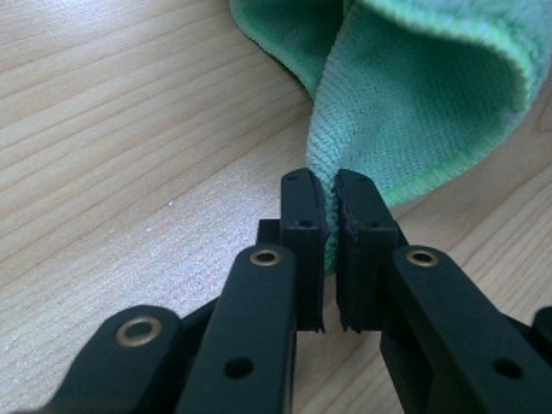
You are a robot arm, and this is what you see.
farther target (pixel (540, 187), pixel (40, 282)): pixel (540, 187)
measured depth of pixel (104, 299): 10.0 centimetres
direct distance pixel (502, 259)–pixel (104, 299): 11.7 centimetres
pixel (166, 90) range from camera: 13.5 centimetres
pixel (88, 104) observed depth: 12.9 centimetres
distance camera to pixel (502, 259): 11.3 centimetres
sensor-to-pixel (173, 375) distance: 5.8 centimetres
